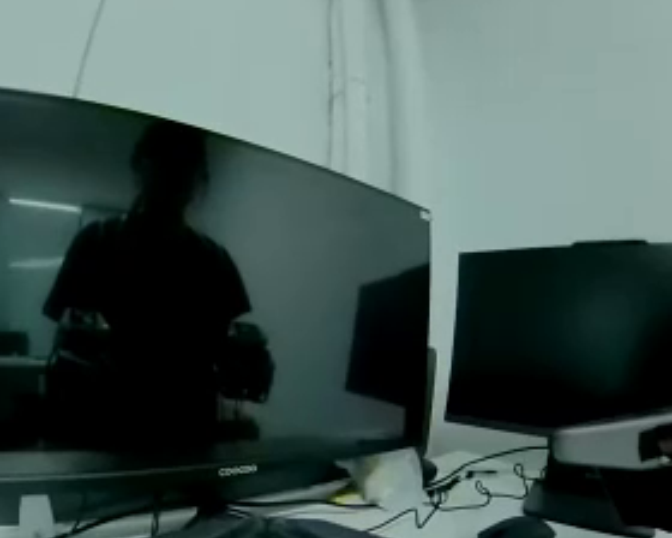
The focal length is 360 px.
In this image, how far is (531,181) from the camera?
0.934 meters

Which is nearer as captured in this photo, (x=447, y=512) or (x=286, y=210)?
(x=286, y=210)

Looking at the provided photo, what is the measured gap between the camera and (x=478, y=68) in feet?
3.584

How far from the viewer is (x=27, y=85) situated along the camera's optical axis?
1.384 ft

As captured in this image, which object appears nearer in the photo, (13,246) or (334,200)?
(13,246)

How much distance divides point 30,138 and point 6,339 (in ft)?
0.587

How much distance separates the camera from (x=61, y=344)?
0.790ft

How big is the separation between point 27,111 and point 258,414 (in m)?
0.372

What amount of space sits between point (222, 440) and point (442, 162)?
1.040 m

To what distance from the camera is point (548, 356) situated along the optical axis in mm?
578

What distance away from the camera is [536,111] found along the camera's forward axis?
95.2 centimetres

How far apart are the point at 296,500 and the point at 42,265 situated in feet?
1.490

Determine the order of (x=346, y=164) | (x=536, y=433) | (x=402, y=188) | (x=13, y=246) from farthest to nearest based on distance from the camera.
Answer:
(x=402, y=188)
(x=346, y=164)
(x=536, y=433)
(x=13, y=246)

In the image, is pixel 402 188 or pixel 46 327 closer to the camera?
pixel 46 327

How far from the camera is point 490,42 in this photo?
1075 mm

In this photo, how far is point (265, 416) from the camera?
35.6 centimetres

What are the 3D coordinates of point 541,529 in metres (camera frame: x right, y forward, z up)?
(0.284, 0.377, -0.315)

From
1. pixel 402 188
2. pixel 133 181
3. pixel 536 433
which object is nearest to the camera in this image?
pixel 133 181

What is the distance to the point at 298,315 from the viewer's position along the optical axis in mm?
402

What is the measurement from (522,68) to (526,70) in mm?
18

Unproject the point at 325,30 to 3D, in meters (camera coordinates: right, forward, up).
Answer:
(-0.007, 0.905, 0.623)

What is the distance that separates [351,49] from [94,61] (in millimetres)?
539

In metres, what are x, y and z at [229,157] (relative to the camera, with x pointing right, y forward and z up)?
(-0.108, 0.374, 0.121)
